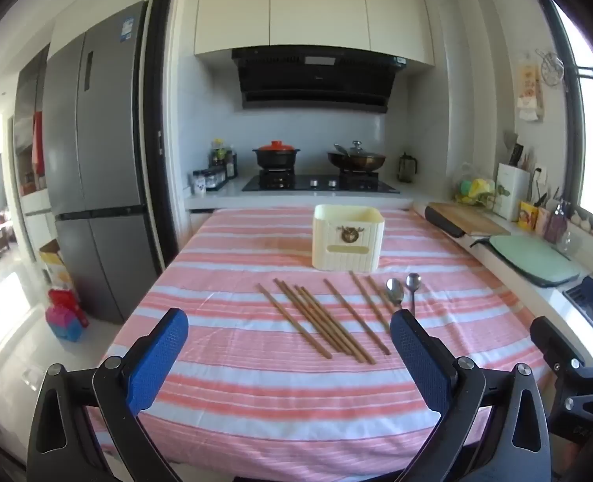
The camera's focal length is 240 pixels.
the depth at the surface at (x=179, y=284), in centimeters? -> about 49.1 cm
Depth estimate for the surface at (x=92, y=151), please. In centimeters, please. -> about 79.2 cm
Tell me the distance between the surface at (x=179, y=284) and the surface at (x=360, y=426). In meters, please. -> about 0.452 m
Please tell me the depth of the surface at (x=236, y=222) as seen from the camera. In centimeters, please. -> about 84.0 cm
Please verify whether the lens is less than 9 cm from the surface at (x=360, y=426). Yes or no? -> no
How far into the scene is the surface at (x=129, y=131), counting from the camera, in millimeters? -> about 775 mm
